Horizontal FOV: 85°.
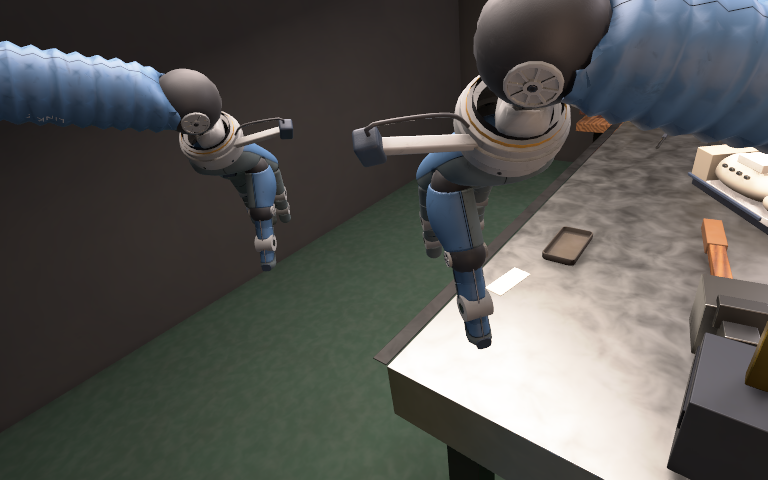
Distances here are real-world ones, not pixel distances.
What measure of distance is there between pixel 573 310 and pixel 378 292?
149.3cm

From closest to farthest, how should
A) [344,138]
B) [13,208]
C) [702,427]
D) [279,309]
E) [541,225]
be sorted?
[702,427]
[541,225]
[13,208]
[279,309]
[344,138]

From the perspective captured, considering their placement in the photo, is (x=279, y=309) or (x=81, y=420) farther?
(x=279, y=309)

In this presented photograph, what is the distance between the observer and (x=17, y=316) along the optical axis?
5.418ft

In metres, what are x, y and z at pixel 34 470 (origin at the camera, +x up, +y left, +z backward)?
(-0.833, 1.263, -1.524)

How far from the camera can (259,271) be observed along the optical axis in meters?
2.512

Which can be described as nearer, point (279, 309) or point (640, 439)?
point (640, 439)

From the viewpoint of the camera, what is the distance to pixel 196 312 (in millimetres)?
2251

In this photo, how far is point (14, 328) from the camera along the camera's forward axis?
165.3cm

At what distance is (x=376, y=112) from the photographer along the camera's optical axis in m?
2.990

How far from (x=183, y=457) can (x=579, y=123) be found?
2.603 m

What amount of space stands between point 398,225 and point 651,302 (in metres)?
2.124

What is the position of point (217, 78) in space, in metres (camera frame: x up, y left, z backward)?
(0.786, 0.810, -2.051)

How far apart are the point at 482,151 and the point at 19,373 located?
215.8cm

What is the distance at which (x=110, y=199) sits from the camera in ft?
5.939

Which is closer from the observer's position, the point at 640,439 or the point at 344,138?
the point at 640,439

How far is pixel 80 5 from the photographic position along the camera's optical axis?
5.197ft

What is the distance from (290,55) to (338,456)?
2013 mm

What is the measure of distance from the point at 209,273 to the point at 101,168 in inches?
28.86

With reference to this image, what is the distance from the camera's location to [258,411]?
163.3cm

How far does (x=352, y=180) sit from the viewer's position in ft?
9.704

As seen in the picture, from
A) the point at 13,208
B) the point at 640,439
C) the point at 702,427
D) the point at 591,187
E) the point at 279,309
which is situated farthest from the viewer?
the point at 279,309

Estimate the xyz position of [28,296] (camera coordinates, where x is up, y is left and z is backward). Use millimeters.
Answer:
(-223, 1404, -1664)
